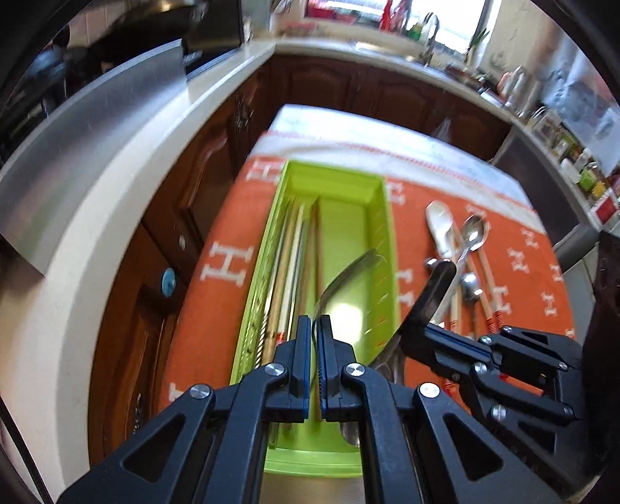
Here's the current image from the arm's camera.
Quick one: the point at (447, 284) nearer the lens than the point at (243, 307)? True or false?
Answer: true
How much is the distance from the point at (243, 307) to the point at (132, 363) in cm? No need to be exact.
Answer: approximately 16 cm
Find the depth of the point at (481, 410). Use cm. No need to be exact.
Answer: approximately 7 cm
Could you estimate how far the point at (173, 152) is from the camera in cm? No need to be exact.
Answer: approximately 21 cm
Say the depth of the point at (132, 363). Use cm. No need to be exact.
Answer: approximately 20 cm
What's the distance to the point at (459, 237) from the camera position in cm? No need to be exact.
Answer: approximately 29 cm
